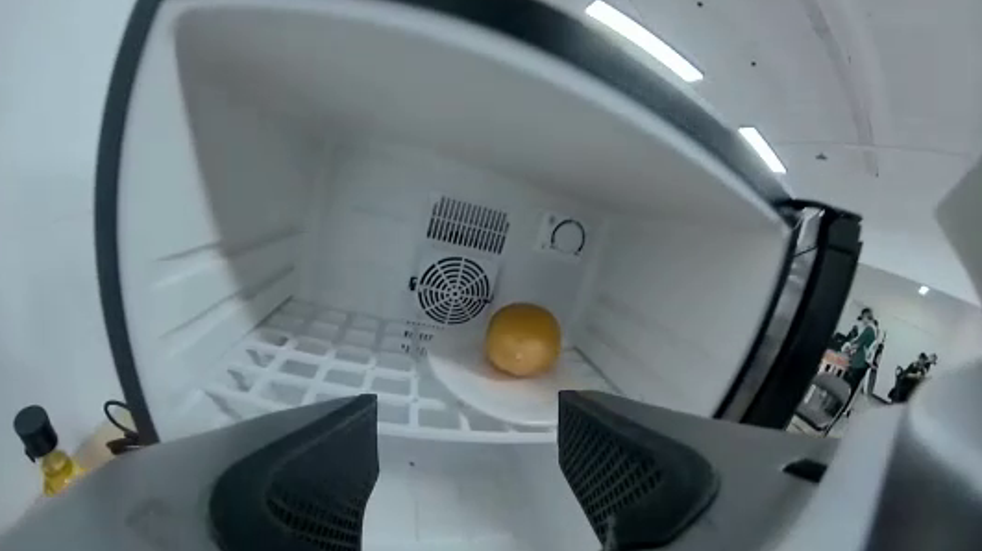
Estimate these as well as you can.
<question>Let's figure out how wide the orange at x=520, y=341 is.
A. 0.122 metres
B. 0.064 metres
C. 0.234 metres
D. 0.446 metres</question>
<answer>B</answer>
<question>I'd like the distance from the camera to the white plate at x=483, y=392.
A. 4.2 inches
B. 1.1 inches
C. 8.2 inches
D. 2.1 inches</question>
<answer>C</answer>
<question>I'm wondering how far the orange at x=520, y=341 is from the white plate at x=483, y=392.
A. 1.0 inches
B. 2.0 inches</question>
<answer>B</answer>
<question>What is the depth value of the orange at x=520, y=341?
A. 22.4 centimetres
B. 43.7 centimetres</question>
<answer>A</answer>
